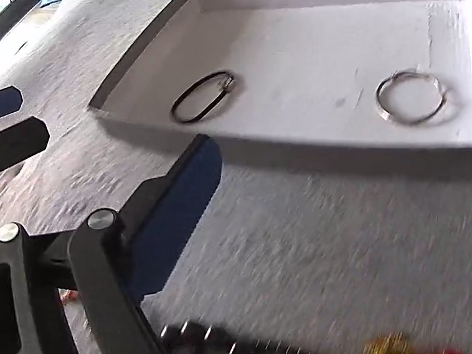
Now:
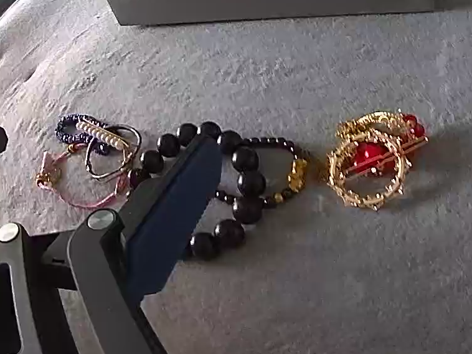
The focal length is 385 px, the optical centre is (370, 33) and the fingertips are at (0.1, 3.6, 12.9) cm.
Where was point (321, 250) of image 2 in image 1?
out of view
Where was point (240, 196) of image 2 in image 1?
out of view
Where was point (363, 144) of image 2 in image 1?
out of view
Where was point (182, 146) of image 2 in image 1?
[190, 339]
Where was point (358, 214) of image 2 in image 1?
out of view
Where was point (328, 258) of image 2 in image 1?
out of view
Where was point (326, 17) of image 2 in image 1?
[352, 177]
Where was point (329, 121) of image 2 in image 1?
[356, 334]
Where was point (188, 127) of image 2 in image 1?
[195, 326]
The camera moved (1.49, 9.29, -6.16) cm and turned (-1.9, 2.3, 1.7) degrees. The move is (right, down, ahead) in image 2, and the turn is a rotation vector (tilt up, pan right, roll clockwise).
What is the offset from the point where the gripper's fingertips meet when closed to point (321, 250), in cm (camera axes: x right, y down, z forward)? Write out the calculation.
In image 1: out of view, so can't triangulate
Estimated depth ≈ 15.2 cm
Right of the camera ≈ -2.2 cm
Down from the camera ≈ 9.8 cm
From the fingertips = (right, down, depth) − fingertips = (-2.2, 9.8, 15.2) − (0.1, 3.6, 12.9) = (-2.3, 6.2, 2.3) cm
Between the fingers? no
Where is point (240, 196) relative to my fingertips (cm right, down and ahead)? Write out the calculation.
In image 1: out of view, so can't triangulate
Estimated depth ≈ 17.0 cm
Right of the camera ≈ -6.5 cm
Down from the camera ≈ 8.0 cm
From the fingertips = (right, down, depth) − fingertips = (-6.5, 8.0, 17.0) − (0.1, 3.6, 12.9) = (-6.6, 4.4, 4.1) cm
Between the fingers? no
